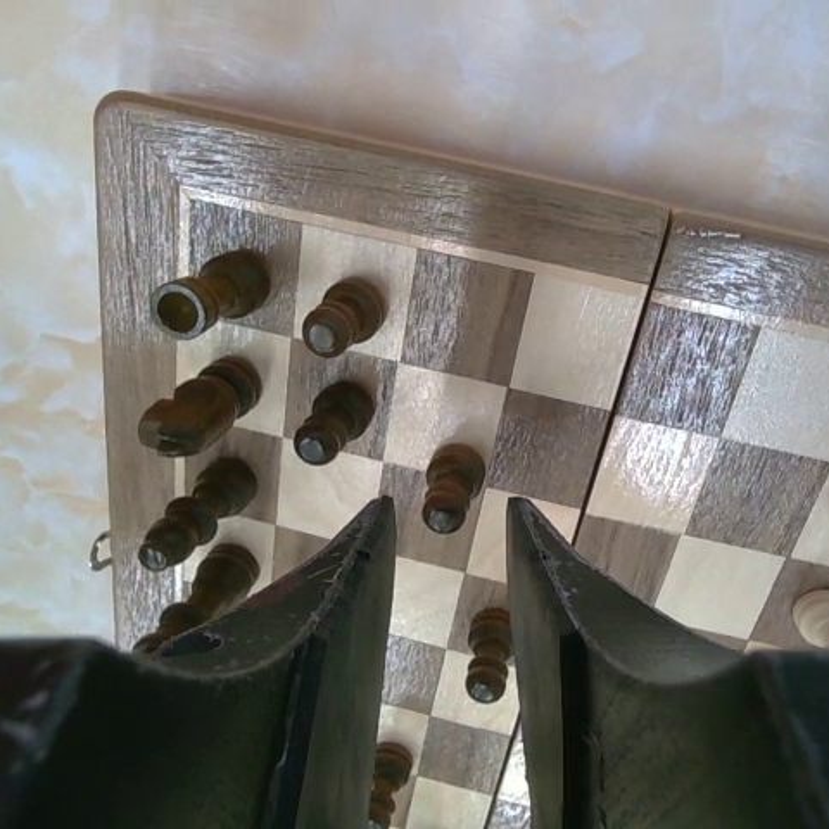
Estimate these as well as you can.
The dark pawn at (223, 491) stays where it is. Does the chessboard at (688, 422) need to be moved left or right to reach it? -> Left
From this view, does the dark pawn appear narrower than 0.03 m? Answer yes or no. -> Yes
